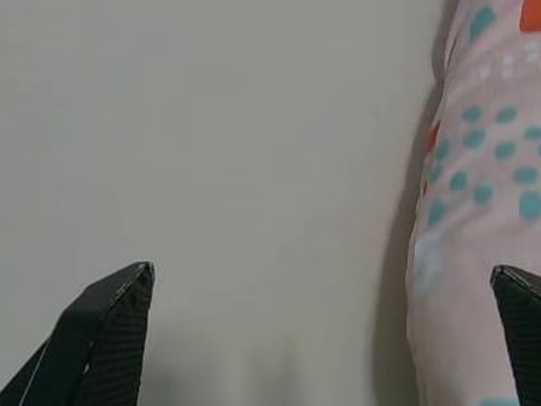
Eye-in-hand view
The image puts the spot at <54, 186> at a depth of 40.4 cm.
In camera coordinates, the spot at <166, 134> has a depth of 43.6 cm.
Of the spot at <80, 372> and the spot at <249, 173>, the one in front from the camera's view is the spot at <80, 372>.
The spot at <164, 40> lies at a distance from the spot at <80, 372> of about 45.1 cm.
